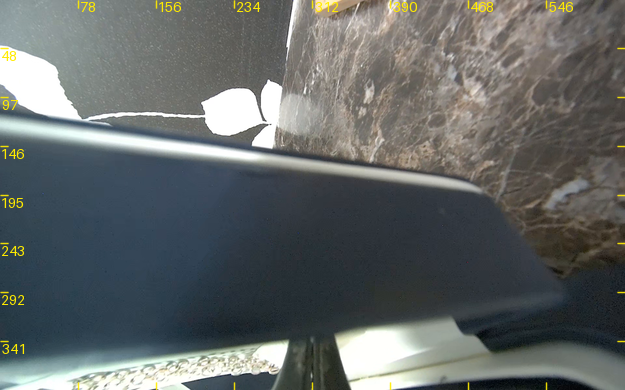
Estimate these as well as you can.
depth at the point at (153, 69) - 25.8 cm
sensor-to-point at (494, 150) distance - 11.0 cm
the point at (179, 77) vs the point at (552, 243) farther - The point at (179, 77)
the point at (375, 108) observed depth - 17.4 cm
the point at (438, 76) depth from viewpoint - 12.9 cm
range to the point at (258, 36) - 27.4 cm
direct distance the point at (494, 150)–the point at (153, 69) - 33.7 cm
